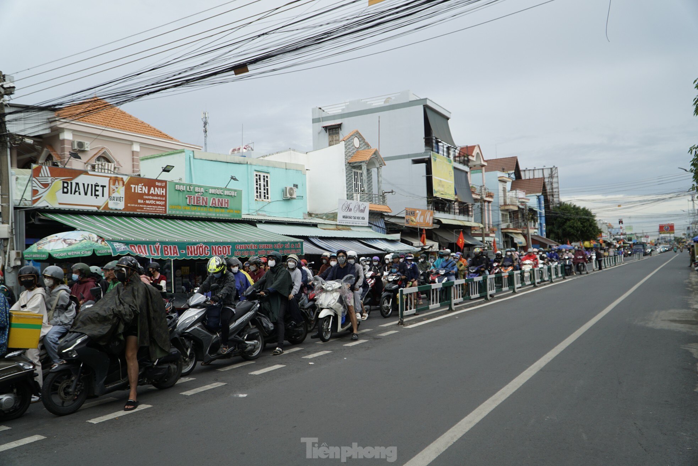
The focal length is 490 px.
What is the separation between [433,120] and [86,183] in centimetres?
2703

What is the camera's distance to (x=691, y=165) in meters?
10.3

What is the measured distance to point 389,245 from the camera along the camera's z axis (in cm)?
2623

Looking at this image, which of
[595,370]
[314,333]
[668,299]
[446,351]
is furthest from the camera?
[668,299]

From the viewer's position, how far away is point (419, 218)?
3122 cm

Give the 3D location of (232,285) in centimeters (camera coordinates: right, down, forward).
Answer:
(-179, 81, 753)

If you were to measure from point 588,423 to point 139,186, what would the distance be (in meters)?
14.7

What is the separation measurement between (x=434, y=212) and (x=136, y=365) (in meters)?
30.1

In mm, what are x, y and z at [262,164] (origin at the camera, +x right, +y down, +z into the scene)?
(-3978, -3166, 22641)

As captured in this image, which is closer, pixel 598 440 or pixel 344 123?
pixel 598 440

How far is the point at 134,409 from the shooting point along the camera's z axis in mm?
5457

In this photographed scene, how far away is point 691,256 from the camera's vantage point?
121ft

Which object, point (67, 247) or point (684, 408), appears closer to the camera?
point (684, 408)

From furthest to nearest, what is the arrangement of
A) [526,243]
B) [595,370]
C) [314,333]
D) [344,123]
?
[526,243] > [344,123] > [314,333] > [595,370]

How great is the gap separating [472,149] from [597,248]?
46.0 ft

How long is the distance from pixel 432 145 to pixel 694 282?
1891cm

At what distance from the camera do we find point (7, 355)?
5.38 meters

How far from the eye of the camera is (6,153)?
1181 cm

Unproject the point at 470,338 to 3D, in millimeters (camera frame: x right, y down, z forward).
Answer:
(2279, 1982, 9211)

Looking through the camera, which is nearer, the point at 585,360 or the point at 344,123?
the point at 585,360

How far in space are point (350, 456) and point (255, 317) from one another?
439cm

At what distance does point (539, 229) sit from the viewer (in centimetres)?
6062

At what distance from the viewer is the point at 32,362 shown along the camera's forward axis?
5641mm
